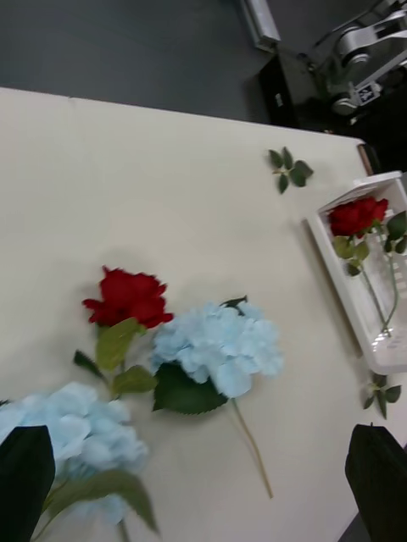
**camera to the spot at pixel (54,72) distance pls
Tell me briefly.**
Roughly 131.8 cm.

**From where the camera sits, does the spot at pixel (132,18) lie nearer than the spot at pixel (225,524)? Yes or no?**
no

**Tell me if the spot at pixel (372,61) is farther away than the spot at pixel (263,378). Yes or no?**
yes

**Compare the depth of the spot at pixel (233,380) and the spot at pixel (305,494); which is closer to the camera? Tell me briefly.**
The spot at pixel (233,380) is closest.

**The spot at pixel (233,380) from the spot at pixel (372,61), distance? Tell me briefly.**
Around 215.4 cm.

